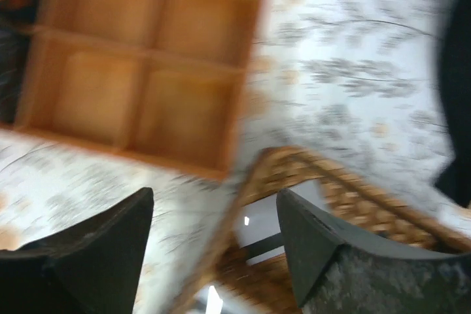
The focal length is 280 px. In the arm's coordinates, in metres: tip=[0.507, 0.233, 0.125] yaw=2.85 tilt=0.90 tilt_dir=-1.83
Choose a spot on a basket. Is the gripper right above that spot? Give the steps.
Basket: at (391, 212)
Spot straight below the gripper: (221, 182)
Error right in the picture ≈ 0.150 m
Error up in the picture ≈ -0.025 m
Picture right, in the arm's axes = (cos(yaw), sin(yaw)) = (cos(2.85), sin(2.85)) = (-0.958, 0.287)
Picture up, in the arm's axes = (-sin(yaw), cos(yaw)) = (-0.287, -0.958)
Move = error right * picture right + error up * picture up = 0.150 * (-0.958, 0.287) + (-0.025) * (-0.287, -0.958) = (-0.137, 0.067) m
Target = tip + move = (0.507, 0.233) + (-0.137, 0.067) = (0.370, 0.300) m
Distance to move = sqrt((-0.137)^2 + 0.067^2) = 0.153 m
Lined up (within 0.02 m)? 0.153 >= 0.02, so no
